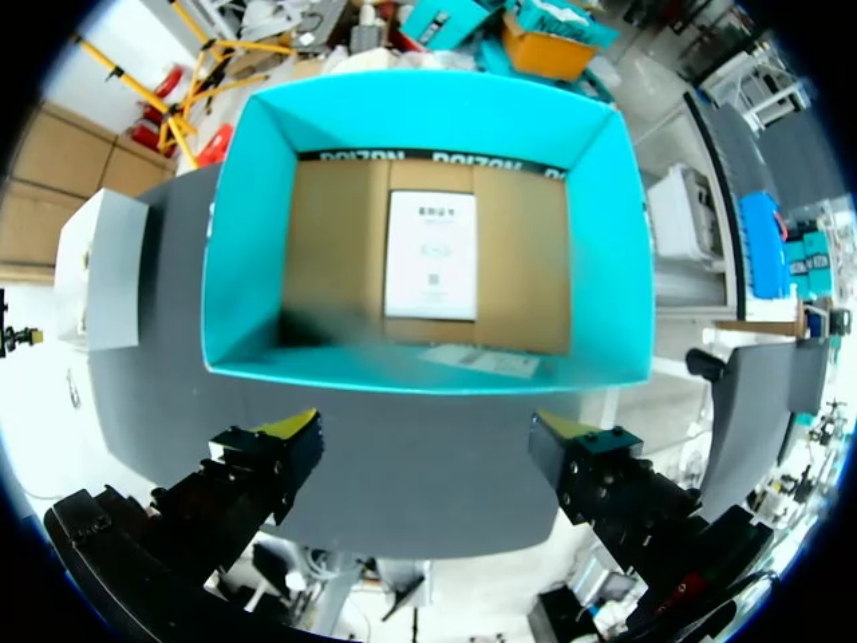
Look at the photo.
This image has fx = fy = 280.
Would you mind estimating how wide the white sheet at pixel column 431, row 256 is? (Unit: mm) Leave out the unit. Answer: 112
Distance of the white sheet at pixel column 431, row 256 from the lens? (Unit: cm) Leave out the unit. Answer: 34.7
